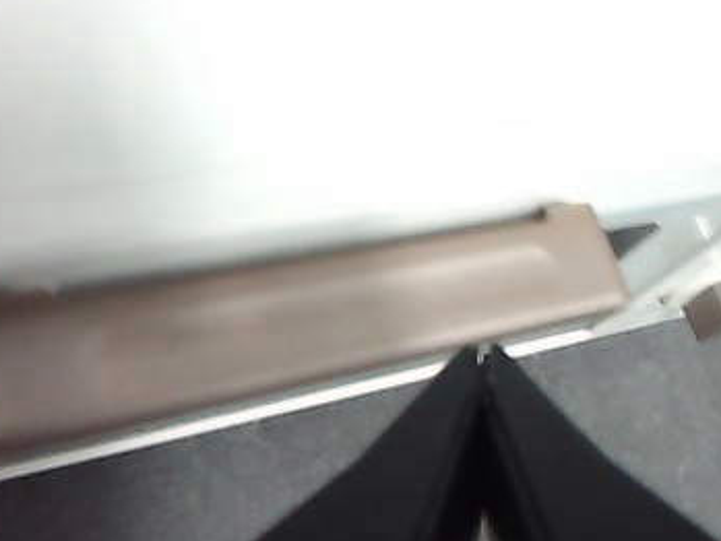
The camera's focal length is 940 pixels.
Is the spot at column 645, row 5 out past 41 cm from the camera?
no
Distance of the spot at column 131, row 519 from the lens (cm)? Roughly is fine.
around 36 cm
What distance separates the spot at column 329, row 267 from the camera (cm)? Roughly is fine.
around 21 cm
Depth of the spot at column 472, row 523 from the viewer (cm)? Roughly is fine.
around 12 cm
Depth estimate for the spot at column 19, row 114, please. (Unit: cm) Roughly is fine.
around 19 cm
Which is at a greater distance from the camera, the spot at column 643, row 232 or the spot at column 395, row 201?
the spot at column 643, row 232
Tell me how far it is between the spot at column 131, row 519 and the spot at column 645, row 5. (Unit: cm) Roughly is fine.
around 25 cm
